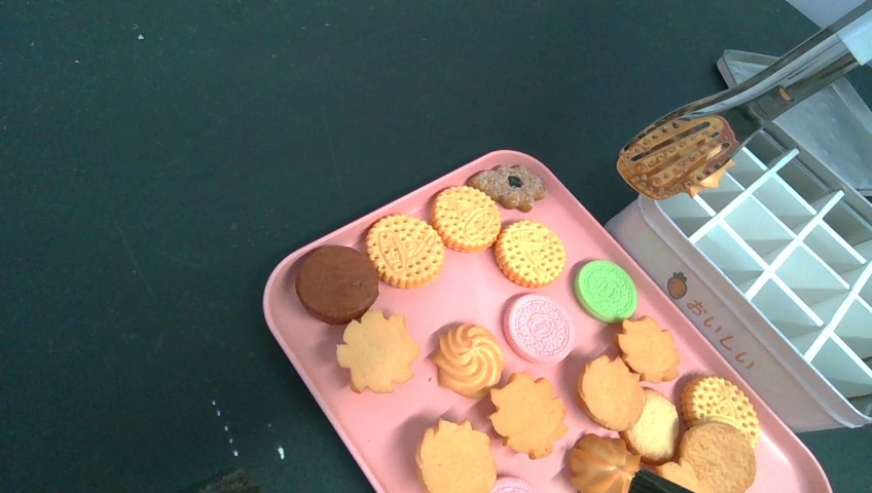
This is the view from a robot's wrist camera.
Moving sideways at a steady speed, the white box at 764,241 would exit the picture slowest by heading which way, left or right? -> left
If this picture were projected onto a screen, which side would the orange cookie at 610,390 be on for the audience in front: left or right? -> right
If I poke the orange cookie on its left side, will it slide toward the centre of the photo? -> no
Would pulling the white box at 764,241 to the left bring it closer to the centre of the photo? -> yes
